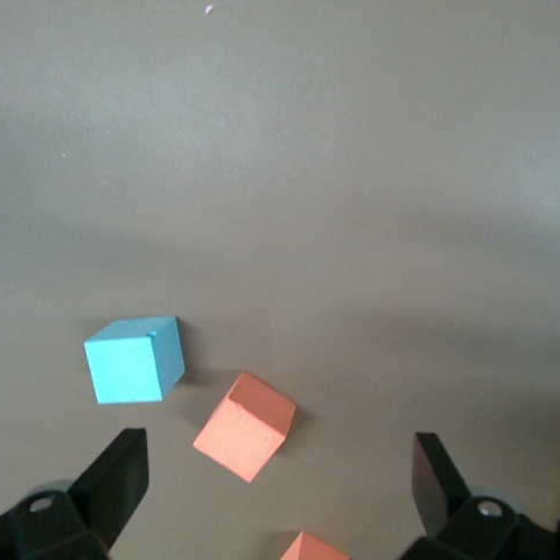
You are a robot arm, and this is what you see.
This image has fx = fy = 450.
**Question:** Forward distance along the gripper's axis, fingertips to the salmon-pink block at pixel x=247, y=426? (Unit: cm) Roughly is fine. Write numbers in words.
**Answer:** twenty-two centimetres

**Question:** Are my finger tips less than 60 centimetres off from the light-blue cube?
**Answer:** yes

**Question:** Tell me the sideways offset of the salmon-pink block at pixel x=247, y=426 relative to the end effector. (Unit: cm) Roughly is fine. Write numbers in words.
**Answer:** four centimetres to the left

